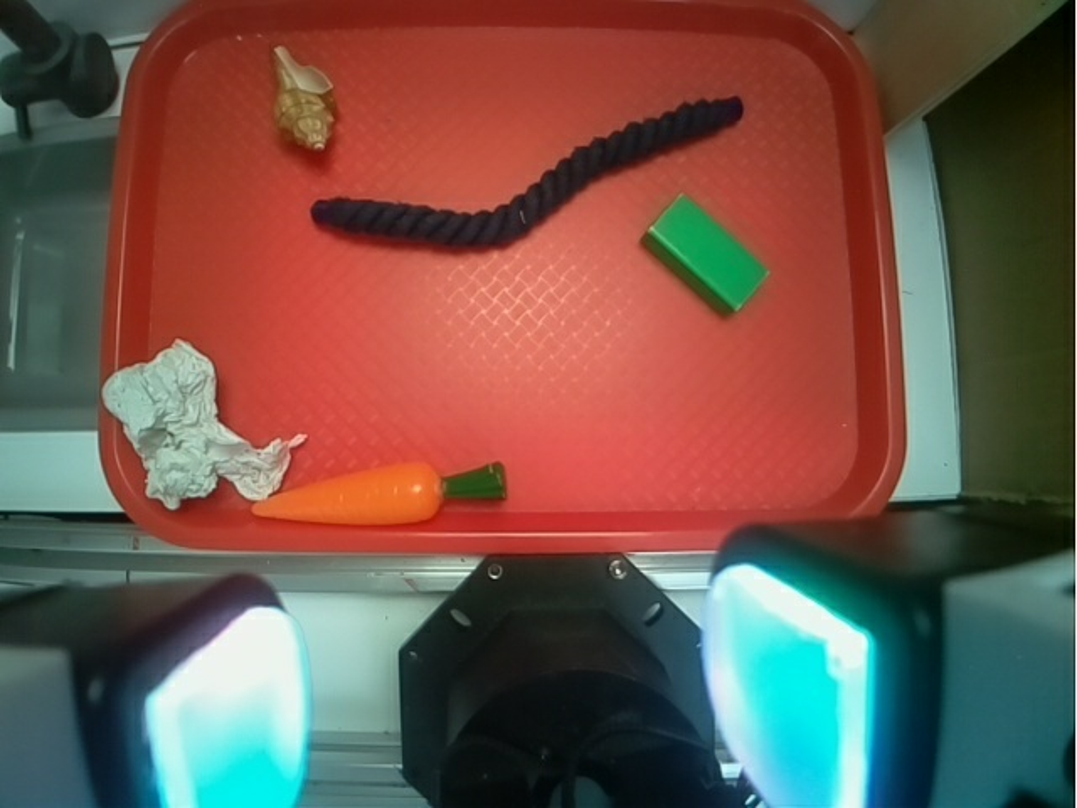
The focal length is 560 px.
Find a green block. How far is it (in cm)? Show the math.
Position in the image: (707, 253)
Opposite edges: (662, 215), (751, 297)
Size in the image = √((751 − 662)² + (297 − 215)²) = 121 px
Actual size ≈ 6.1 cm
Depth = focal length × actual size / size in the image = 560 × 6.1 / 121 = 28.2 cm
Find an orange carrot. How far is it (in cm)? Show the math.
Position in the image: (360, 497)
Opposite edges: (253, 511), (505, 483)
Size in the image = √((505 − 253)² + (511 − 483)²) = 254 px
Actual size ≈ 12.6 cm
Depth = focal length × actual size / size in the image = 560 × 12.6 / 254 = 27.8 cm
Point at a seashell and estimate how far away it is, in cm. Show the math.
Position in the image: (307, 100)
Opposite edges: (276, 99), (331, 97)
Size in the image = √((331 − 276)² + (99 − 97)²) = 55 px
Actual size ≈ 2.7 cm
Depth = focal length × actual size / size in the image = 560 × 2.7 / 55 = 27.5 cm
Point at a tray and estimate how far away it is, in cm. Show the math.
Position in the image: (507, 371)
Opposite edges: (108, 276), (896, 276)
Size in the image = 896 − 108 = 788 px
Actual size ≈ 41.0 cm
Depth = focal length × actual size / size in the image = 560 × 41.0 / 788 = 29.1 cm
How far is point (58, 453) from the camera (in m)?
0.281
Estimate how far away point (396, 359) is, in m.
0.283
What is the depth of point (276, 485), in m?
0.274
